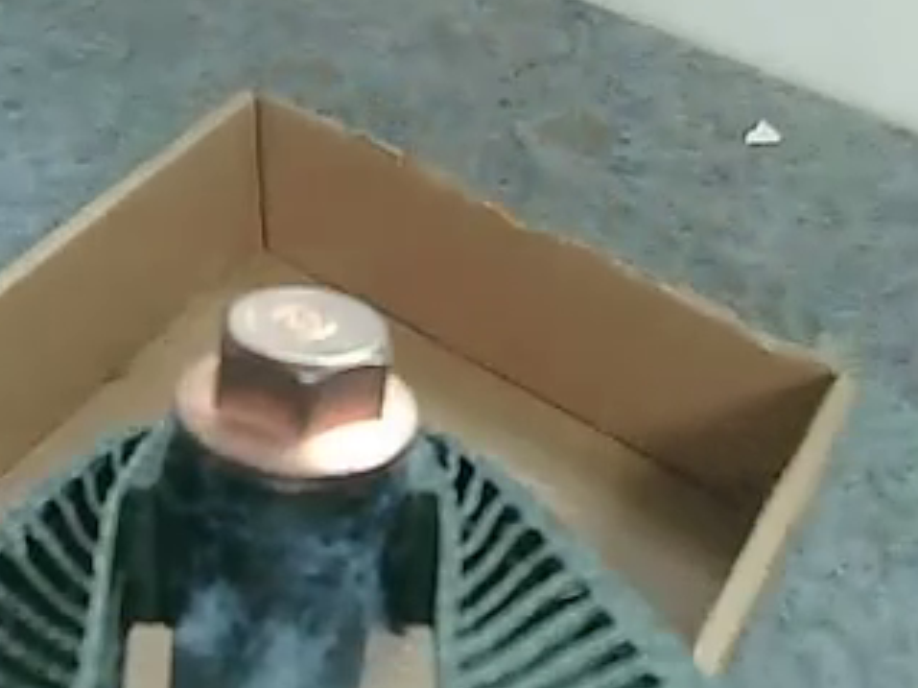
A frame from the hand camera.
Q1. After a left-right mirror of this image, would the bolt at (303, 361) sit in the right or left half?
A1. Right

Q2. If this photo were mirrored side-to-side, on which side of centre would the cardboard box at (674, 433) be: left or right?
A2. Left

